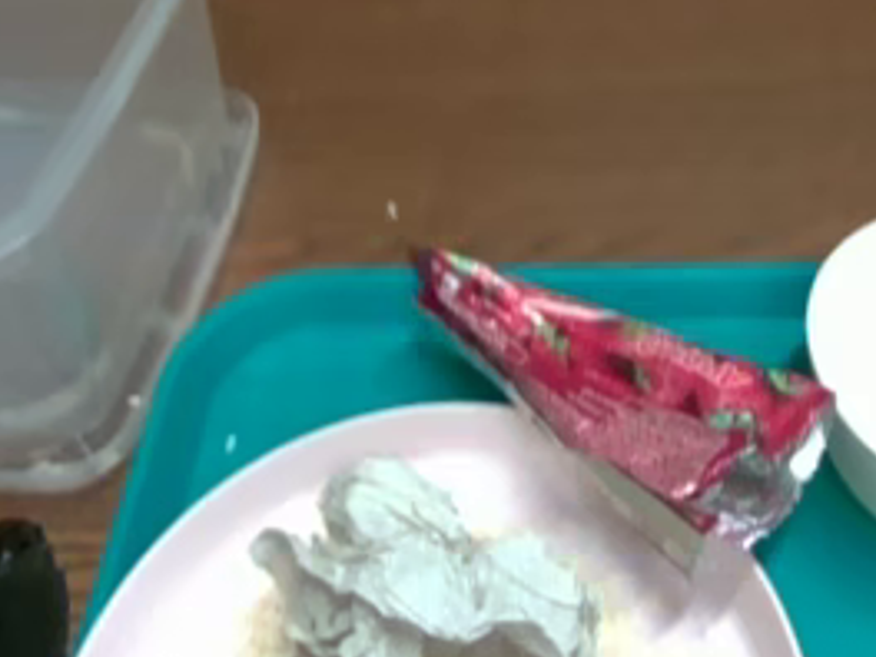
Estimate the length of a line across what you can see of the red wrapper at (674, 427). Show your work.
Physical span ≈ 10.4 cm
Opposite edges: (468, 356), (806, 474)
Span in the image = √((806 − 468)² + (474 − 356)²) = 358 px
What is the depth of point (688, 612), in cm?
29.2
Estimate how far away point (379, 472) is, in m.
0.28
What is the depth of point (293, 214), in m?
0.42
